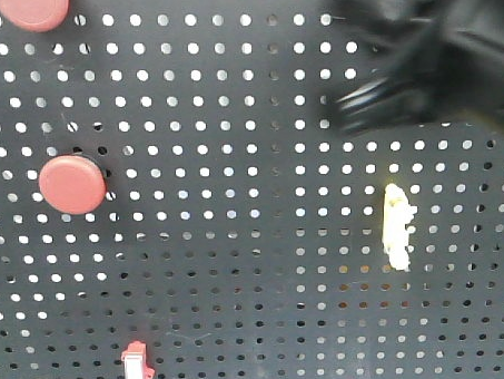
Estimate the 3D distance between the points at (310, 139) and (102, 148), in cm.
13.4
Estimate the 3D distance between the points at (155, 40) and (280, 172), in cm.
11.2
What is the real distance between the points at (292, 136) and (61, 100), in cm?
14.5
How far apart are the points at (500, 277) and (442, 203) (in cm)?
8.0
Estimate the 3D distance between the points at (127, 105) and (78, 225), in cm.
9.5
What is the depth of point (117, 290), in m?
0.40
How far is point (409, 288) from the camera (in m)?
0.41
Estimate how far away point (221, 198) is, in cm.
37.2
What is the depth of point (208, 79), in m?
0.34
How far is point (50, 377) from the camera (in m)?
0.43
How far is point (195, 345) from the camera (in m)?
0.42
